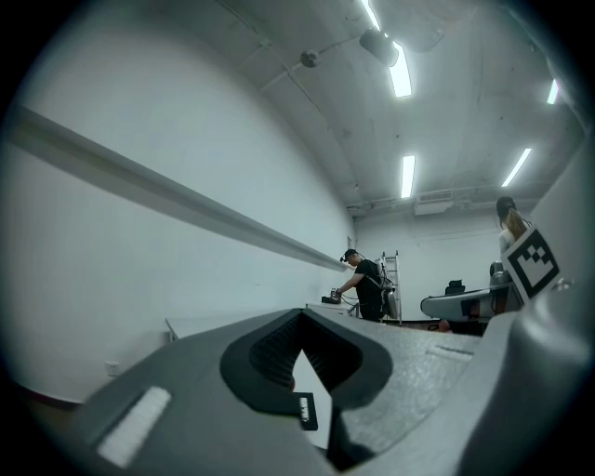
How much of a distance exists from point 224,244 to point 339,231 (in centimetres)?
223.1

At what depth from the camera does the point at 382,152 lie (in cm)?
204.7

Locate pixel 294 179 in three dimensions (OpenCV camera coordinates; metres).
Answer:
(-0.051, -0.689, 1.560)

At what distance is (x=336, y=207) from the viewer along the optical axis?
8.993 feet

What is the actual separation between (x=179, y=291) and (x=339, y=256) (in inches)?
95.53

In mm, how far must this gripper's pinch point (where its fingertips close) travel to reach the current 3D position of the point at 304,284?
1728

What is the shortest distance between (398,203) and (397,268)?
1578 mm

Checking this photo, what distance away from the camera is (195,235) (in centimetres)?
78.6

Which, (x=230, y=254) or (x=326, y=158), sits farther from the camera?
(x=326, y=158)

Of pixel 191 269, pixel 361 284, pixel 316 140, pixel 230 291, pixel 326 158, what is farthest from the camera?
pixel 326 158

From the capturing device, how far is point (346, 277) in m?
3.304

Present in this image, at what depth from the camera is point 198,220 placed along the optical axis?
31.86 inches

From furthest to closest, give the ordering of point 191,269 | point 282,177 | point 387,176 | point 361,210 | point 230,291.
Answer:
point 361,210
point 387,176
point 282,177
point 230,291
point 191,269

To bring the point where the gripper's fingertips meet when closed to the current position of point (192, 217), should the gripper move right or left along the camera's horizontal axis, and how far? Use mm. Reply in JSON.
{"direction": "left", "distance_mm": 694}

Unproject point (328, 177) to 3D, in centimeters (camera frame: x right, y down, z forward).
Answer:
(58.6, -120.6, 256.9)

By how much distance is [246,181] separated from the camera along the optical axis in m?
1.001

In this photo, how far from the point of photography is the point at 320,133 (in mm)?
1735

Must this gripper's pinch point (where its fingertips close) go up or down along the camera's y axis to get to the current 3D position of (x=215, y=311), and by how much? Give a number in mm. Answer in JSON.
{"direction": "down", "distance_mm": 446}

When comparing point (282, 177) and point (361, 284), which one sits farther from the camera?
point (361, 284)

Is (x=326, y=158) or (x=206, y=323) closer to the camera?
(x=206, y=323)

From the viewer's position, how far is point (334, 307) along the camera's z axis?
1.555 metres

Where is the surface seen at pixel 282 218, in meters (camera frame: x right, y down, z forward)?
(-0.156, -0.188, 1.308)

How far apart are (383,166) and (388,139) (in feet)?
2.015

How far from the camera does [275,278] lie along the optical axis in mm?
1344

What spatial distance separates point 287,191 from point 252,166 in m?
0.473

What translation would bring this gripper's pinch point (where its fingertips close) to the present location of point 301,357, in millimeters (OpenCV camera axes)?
(4, 409, 337)

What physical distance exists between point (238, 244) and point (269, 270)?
39.4cm
